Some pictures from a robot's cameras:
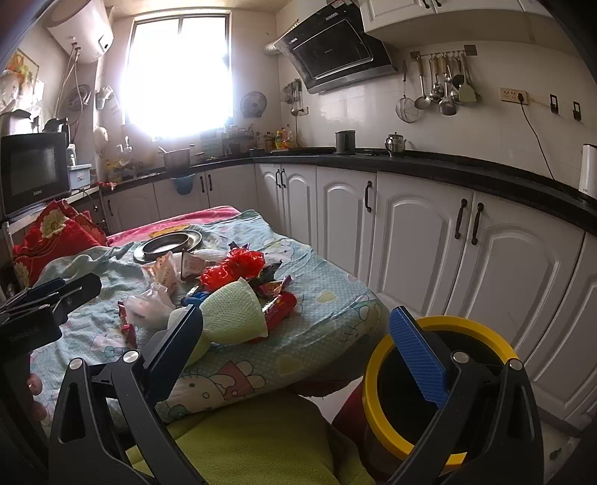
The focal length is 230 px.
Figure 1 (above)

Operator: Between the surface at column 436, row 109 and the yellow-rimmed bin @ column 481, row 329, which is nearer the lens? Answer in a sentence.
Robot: The yellow-rimmed bin @ column 481, row 329 is nearer.
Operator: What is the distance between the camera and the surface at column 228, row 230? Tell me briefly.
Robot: 62.9 cm or so.
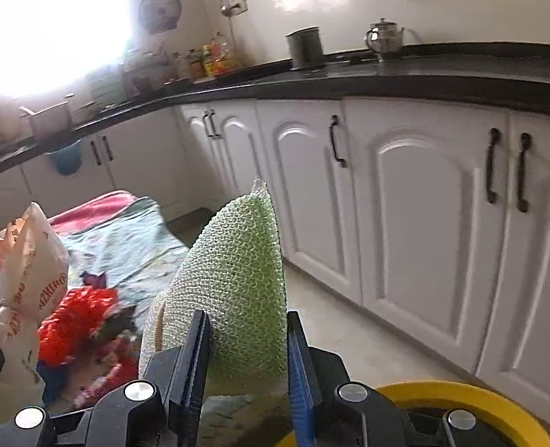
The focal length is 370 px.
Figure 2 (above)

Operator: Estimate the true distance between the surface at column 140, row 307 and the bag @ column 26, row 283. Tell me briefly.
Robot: Just about 24.2 cm.
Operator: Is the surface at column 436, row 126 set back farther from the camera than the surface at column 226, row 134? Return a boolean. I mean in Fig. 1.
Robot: False
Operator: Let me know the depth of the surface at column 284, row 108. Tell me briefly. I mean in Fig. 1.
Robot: Close to 215.6 cm.
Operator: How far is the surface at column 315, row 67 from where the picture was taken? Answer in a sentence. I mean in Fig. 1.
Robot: That's 141.5 cm.
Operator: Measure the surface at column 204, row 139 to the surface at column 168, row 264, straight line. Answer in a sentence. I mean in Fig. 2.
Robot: They're about 118.9 cm apart.
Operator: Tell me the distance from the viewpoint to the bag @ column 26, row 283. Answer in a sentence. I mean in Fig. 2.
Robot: The camera is 19.1 cm from the bag @ column 26, row 283.
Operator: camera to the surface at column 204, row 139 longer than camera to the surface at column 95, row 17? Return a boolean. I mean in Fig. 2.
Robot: False
